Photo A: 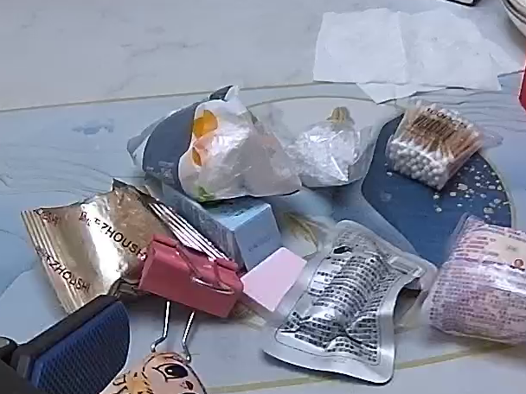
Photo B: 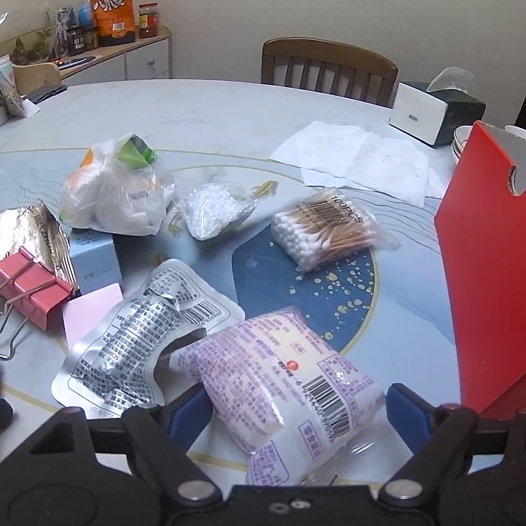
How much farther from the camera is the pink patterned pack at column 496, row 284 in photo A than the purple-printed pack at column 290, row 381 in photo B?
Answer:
19.0 cm.
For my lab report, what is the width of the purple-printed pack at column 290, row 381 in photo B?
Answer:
5.4 cm.
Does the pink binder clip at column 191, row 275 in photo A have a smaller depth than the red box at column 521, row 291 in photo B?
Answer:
No.
